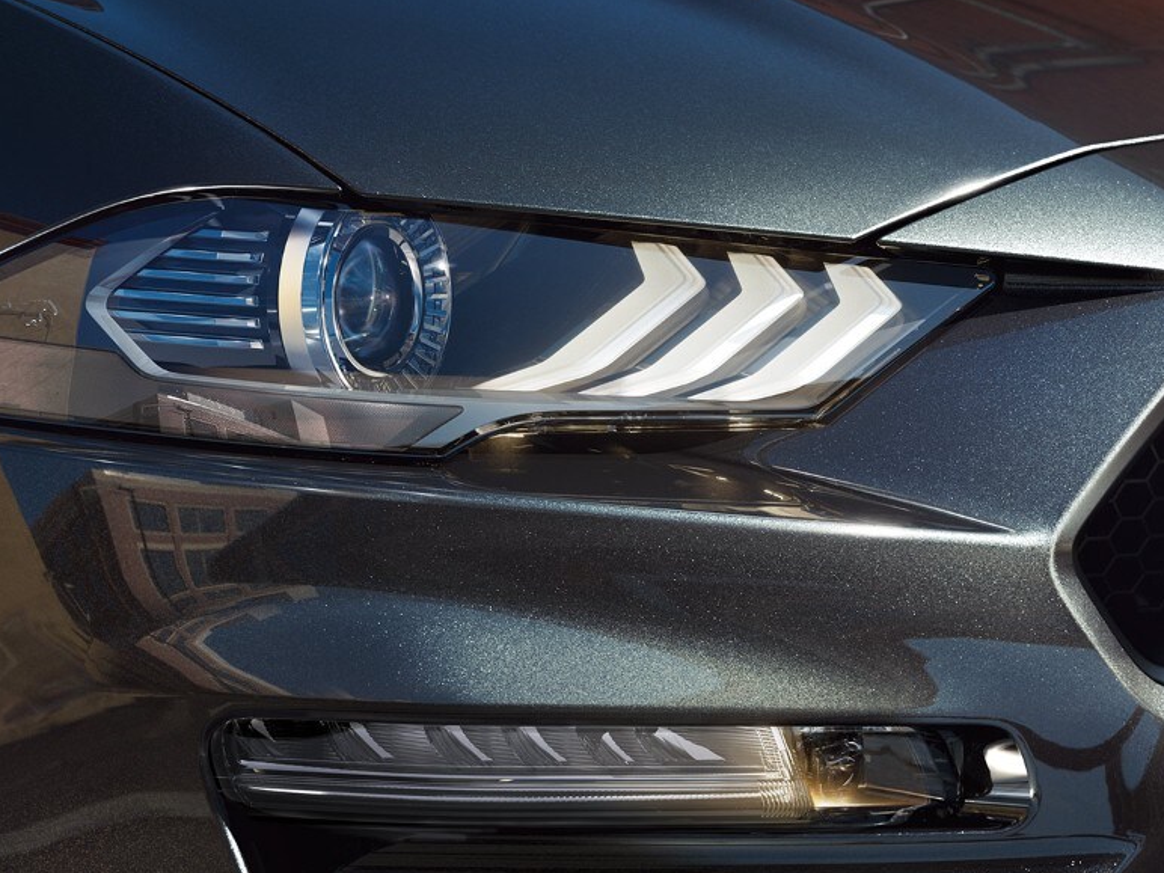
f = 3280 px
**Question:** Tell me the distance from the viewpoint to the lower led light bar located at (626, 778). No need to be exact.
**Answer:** The camera is 160 cm from the lower led light bar located at (626, 778).

